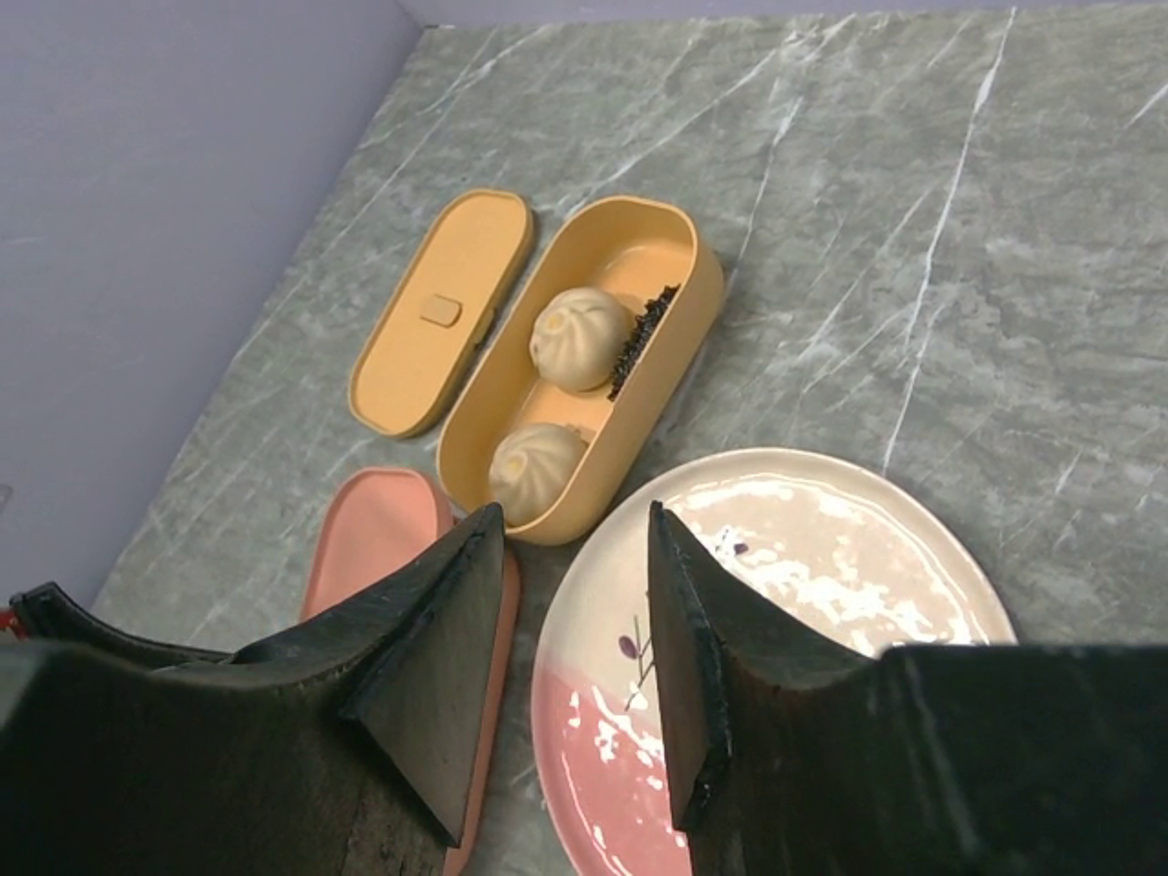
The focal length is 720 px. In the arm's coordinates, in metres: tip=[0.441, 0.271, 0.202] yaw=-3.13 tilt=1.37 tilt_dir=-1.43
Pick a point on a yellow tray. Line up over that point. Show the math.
Yellow tray: pixel (630, 247)
Spot straight below the gripper: (841, 651)
Offset right in the image ≈ -0.084 m
Offset up in the image ≈ 0.234 m
Image right, in the arm's axes = (cos(yaw), sin(yaw)) = (cos(-3.13), sin(-3.13)) = (-1.000, -0.012)
Image up, in the arm's axes = (-sin(yaw), cos(yaw)) = (0.012, -1.000)
Move = offset right × image right + offset up × image up = -0.084 × (-1.000, -0.012) + 0.234 × (0.012, -1.000) = (0.087, -0.233) m
Goal = tip + move = (0.441, 0.271) + (0.087, -0.233) = (0.528, 0.038) m
Distance to move = √(0.087² + (-0.233)²) = 0.249 m
Already lined up (within 0.02 m)? 0.249 ≥ 0.02, so no
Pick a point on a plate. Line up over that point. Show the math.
Plate: pixel (833, 542)
Spot straight below the gripper: (841, 651)
Offset right in the image ≈ 0.004 m
Offset up in the image ≈ 0.042 m
Image right, in the arm's axes = (cos(yaw), sin(yaw)) = (cos(-3.13), sin(-3.13)) = (-1.000, -0.012)
Image up, in the arm's axes = (-sin(yaw), cos(yaw)) = (0.012, -1.000)
Move = offset right × image right + offset up × image up = 0.004 × (-1.000, -0.012) + 0.042 × (0.012, -1.000) = (-0.003, -0.042) m
Goal = tip + move = (0.441, 0.271) + (-0.003, -0.042) = (0.438, 0.229) m
Distance to move = √((-0.003)² + (-0.042)²) = 0.042 m
Already lined up (within 0.02 m)? 0.042 ≥ 0.02, so no
